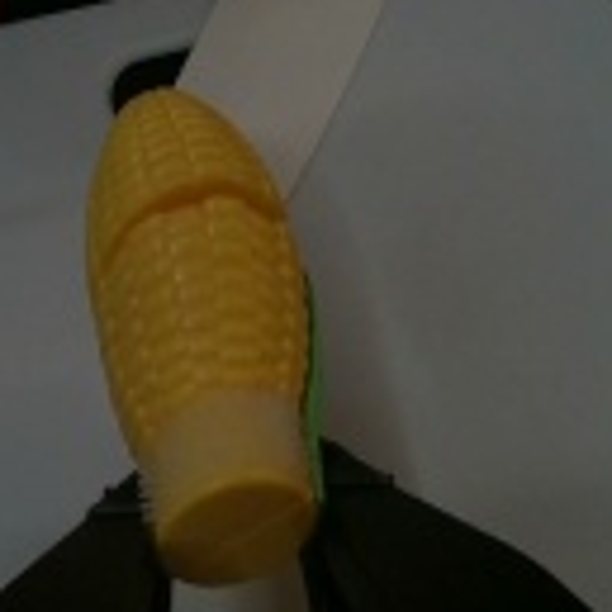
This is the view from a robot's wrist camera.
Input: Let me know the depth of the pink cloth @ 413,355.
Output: no pink cloth in view
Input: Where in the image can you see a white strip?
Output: 310,7
